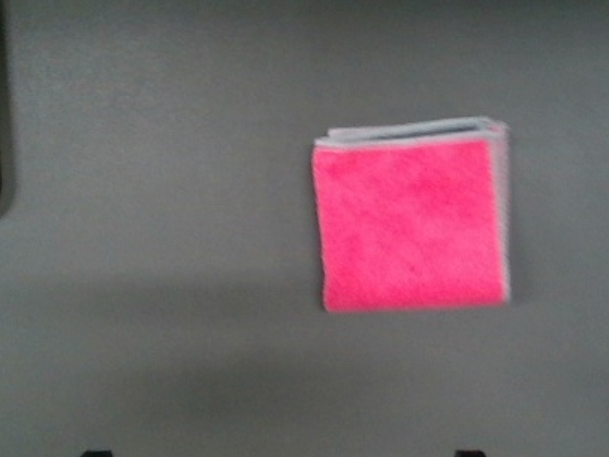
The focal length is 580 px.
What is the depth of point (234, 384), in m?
0.432
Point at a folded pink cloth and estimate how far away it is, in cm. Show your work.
Location: (413, 222)
Edge pixels: (317, 223), (508, 209)
Size in the image = √((508 − 317)² + (223 − 209)²) = 192 px
Actual size ≈ 12.4 cm
Distance = focal length × actual size / size in the image = 580 × 12.4 / 192 = 37.5 cm
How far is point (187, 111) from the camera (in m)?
0.403
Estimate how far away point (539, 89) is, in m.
0.366
